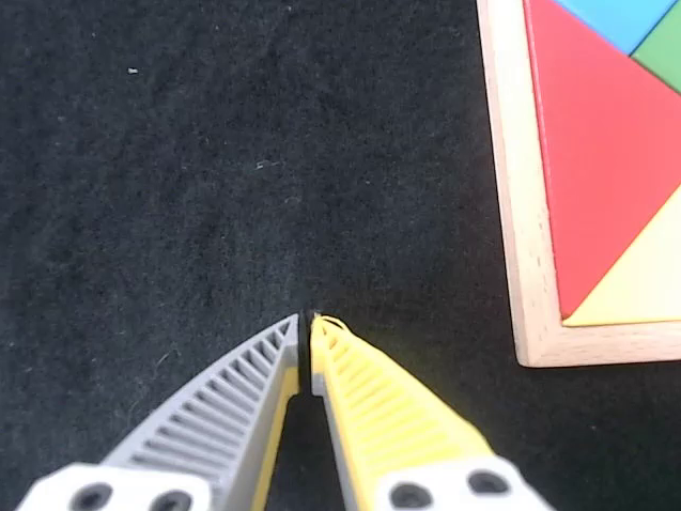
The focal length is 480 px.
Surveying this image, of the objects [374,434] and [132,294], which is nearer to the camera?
[374,434]

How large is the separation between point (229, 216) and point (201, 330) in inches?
1.30

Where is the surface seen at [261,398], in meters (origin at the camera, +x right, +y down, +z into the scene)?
(-0.016, 0.029, 0.099)

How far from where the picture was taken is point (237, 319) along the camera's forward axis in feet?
0.442

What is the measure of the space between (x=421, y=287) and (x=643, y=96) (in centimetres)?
8.1

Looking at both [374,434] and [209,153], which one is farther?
[209,153]

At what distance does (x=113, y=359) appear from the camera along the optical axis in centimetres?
13.4

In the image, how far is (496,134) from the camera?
0.139 m

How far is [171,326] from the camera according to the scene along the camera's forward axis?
0.442ft

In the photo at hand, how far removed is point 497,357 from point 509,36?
90 mm

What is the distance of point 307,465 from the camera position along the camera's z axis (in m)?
0.131

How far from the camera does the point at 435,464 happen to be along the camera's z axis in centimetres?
7.8

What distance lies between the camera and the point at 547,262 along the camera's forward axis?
13.5cm

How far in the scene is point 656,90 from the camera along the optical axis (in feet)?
0.450

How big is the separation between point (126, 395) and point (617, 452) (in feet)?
0.438

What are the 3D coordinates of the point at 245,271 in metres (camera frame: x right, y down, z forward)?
(-0.027, 0.004, 0.136)

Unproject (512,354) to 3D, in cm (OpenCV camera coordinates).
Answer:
(4.7, 2.7, 13.4)

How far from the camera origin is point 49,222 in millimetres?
138

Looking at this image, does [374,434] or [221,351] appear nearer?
[374,434]

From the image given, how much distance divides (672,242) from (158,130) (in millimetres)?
147

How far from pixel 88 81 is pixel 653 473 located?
19.2 centimetres
